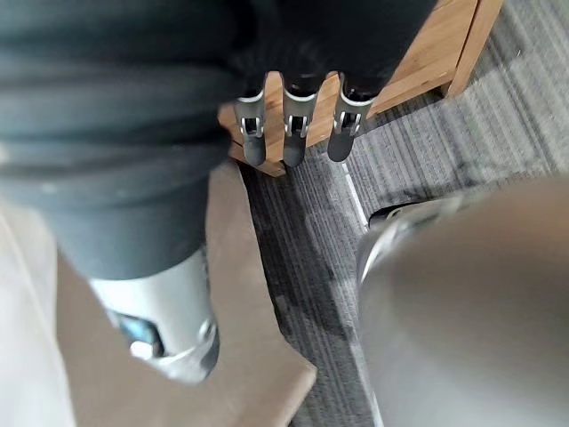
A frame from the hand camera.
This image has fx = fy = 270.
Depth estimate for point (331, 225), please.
61.7 cm

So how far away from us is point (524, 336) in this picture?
8.7 cm

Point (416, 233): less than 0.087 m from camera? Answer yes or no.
No

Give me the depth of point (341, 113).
12.1 cm

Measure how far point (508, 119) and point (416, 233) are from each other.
52.4 cm

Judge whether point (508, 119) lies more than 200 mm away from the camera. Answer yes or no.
Yes

